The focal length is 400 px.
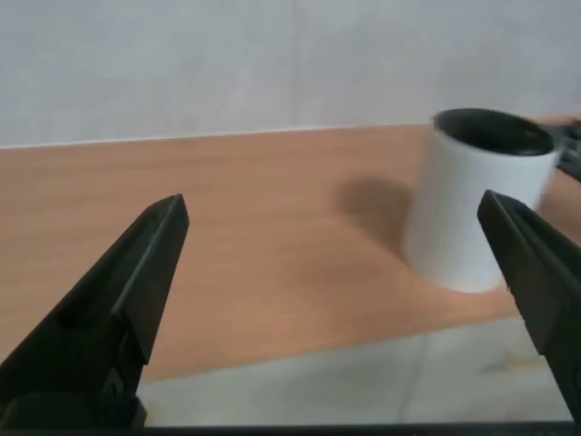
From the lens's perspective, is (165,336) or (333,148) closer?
(165,336)

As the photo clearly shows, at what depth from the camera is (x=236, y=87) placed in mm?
880

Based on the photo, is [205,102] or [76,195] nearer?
[76,195]

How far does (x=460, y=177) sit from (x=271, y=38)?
1.855 ft

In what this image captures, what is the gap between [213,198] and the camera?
68.0 cm

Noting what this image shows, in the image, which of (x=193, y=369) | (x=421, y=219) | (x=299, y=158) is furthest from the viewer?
(x=299, y=158)

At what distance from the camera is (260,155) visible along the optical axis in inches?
32.60

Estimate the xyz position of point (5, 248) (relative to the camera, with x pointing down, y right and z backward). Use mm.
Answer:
(43, -400, -555)

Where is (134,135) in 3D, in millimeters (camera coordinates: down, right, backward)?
(-187, -349, -889)

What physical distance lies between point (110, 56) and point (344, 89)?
0.511 meters

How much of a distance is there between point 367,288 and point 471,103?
74.3 cm

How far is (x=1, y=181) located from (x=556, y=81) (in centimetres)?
136.3

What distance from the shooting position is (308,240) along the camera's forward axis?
0.589 meters

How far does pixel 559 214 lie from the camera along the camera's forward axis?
0.671m

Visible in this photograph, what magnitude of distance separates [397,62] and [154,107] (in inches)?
22.56

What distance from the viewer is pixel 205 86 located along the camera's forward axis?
86.3 cm

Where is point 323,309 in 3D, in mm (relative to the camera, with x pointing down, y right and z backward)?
(112, 41, -475)

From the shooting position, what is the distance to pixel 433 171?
47.6 centimetres

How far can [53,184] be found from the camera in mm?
703

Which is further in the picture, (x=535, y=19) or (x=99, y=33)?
(x=535, y=19)

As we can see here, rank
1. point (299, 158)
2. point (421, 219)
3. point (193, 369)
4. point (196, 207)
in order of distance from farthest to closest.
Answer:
point (299, 158) > point (196, 207) > point (421, 219) > point (193, 369)

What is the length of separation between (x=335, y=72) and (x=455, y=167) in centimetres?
55.0

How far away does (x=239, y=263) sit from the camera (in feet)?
1.777
